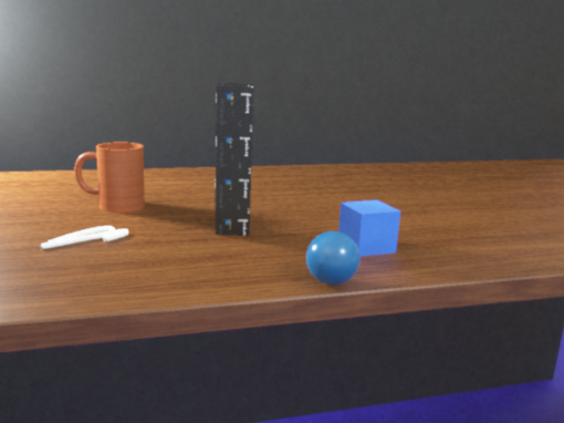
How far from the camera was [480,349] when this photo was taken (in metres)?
1.679

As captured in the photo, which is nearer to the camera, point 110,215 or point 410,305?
point 410,305

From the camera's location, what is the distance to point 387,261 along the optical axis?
68.5 cm

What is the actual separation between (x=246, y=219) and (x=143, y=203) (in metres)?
0.199

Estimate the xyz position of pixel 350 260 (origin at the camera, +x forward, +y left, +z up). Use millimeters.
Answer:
(583, -69, -50)

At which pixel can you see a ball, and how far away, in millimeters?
[333,258], 578 millimeters

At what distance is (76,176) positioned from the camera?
84.7 cm

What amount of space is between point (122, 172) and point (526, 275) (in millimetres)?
550

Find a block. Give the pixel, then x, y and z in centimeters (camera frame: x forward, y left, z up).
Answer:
(371, 226), at (69.3, -10.7, -1.8)

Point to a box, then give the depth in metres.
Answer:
[233,158], 0.725 metres

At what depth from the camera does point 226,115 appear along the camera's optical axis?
710 millimetres

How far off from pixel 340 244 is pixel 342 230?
0.490ft

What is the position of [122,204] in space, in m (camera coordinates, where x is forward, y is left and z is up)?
(0.830, 0.235, 0.011)

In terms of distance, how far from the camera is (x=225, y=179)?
2.402 feet

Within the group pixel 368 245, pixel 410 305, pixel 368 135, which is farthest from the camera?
pixel 368 135

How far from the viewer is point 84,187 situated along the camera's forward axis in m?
0.852

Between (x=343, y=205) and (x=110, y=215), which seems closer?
(x=343, y=205)

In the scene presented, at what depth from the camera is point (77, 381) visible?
1.328 metres

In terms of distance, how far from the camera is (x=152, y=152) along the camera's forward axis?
1.235 metres

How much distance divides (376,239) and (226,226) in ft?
0.643
